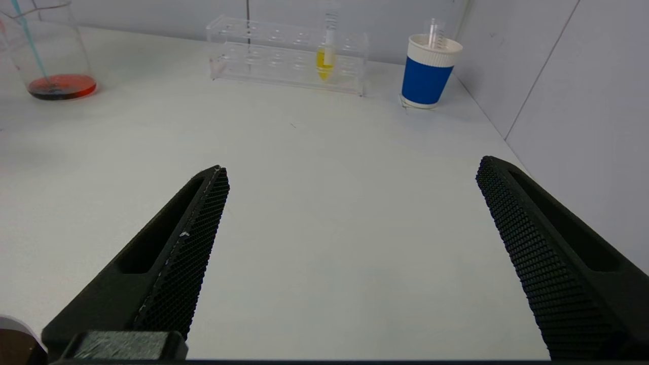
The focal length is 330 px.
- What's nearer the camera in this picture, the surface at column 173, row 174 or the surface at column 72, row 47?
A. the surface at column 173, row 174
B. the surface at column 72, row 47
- A.
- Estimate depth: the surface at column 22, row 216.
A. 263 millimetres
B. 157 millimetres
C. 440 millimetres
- A.
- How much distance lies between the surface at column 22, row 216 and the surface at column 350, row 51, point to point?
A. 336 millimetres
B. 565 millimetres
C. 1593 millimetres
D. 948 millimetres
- B.
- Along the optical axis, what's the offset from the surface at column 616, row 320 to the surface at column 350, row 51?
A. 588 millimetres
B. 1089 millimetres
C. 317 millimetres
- A.
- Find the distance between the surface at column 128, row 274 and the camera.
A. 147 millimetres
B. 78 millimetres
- B.
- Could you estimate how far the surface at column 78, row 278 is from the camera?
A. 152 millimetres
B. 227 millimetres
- B.
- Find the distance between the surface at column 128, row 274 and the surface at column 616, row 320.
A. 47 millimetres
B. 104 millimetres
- B.
